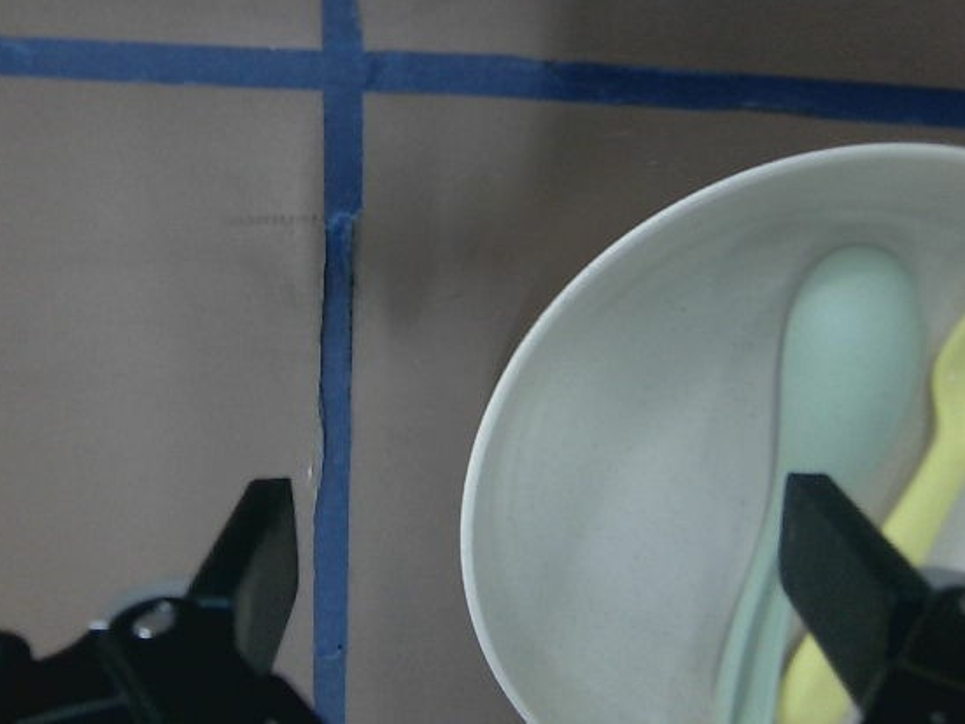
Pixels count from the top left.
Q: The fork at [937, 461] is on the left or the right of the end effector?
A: right
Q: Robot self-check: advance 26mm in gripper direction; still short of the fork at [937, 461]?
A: yes
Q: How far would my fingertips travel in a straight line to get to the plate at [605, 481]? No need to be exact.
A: roughly 0.08m
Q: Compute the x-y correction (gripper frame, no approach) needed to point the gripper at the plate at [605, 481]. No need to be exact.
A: 0.02m right, then 0.03m down
